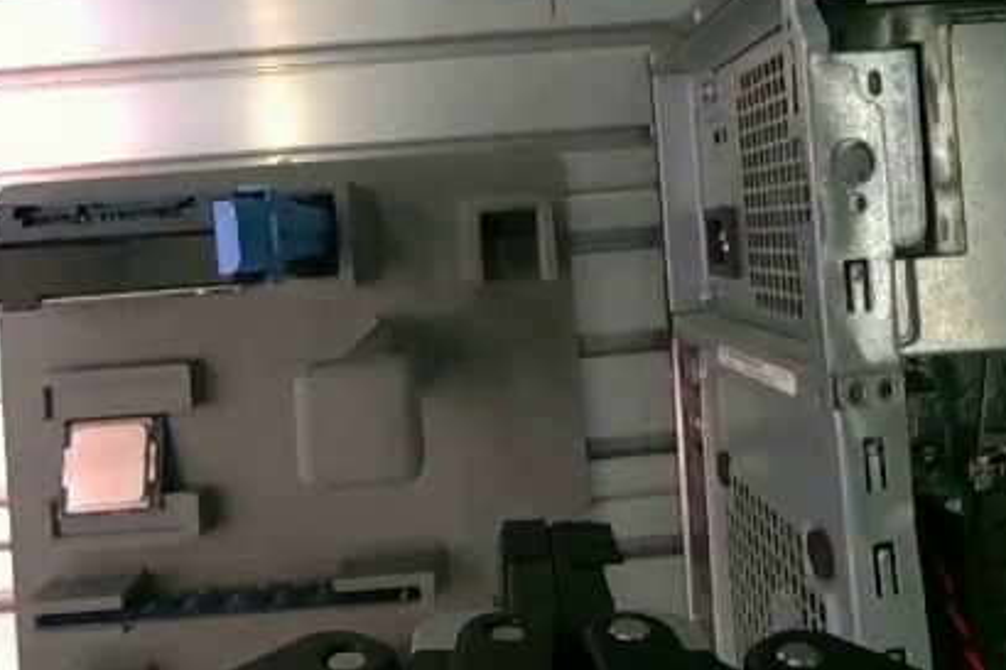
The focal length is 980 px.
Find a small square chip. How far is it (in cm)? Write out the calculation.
Pixel: (114, 467)
Endpoints: (62, 466), (158, 466)
Size in pixels = 158 - 62 = 96 px
True size ≈ 3.5 cm
Depth = focal length * true size / size in pixels = 980 * 3.5 / 96 = 35.7 cm
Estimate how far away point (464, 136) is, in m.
0.38
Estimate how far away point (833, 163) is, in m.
0.21
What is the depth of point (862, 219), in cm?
20.9
